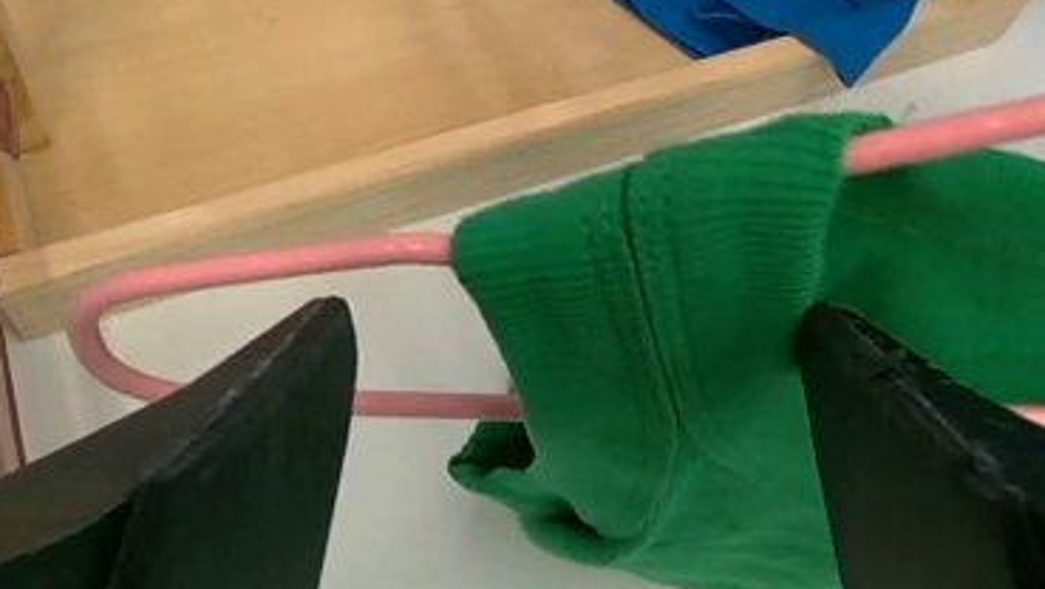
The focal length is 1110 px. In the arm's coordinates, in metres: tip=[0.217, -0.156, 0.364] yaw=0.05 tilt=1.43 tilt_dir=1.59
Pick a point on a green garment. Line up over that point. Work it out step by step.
Green garment: pixel (644, 290)
Going straight down, the gripper lands at: (587, 337)
Error right in the picture ≈ 0.005 m
Error up in the picture ≈ 0.001 m
Picture right, in the arm's axes = (cos(yaw), sin(yaw)) = (cos(0.05), sin(0.05)) = (0.999, 0.050)
Picture up, in the arm's axes = (-sin(yaw), cos(yaw)) = (-0.050, 0.999)
Move = error right × picture right + error up × picture up = 0.005 × (0.999, 0.050) + 0.001 × (-0.050, 0.999) = (0.005, 0.001) m
Target = tip + move = (0.217, -0.156) + (0.005, 0.001) = (0.222, -0.155) m
Distance to move = √(0.005² + 0.001²) = 0.005 m
Already lined up (within 0.02 m)? 0.005 < 0.02, so yes
